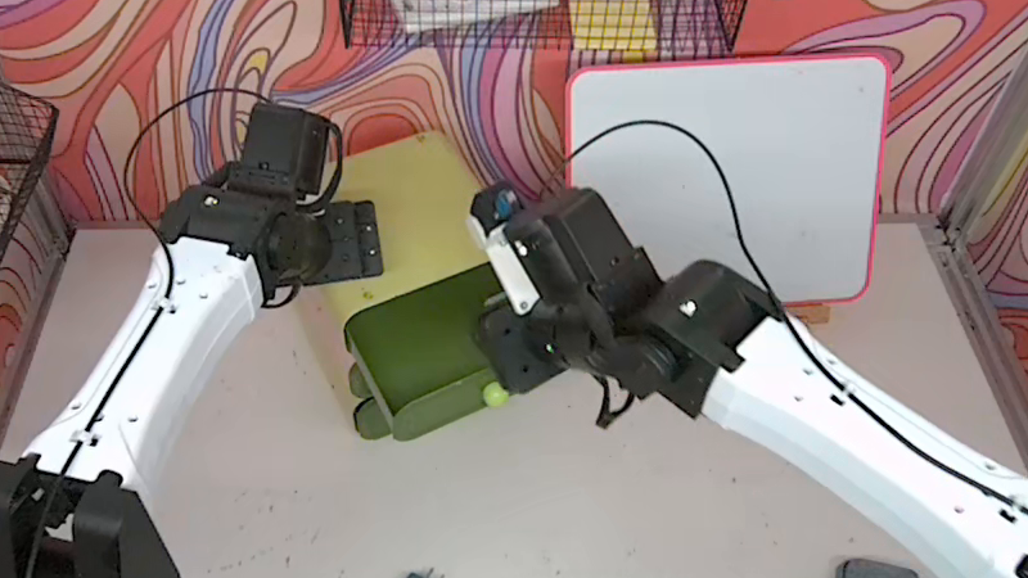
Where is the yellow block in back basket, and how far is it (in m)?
(627, 30), 0.839 m
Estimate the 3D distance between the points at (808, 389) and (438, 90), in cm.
71.5
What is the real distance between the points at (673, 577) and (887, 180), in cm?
63.1
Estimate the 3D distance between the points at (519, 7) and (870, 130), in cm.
40.1
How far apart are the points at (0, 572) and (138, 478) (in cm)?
8.4
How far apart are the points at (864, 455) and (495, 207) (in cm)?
30.7
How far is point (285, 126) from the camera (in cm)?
67.3
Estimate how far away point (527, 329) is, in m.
0.690
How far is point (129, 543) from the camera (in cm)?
48.1
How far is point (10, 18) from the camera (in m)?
1.026
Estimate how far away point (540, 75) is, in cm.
109.6
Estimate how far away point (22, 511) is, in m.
0.521
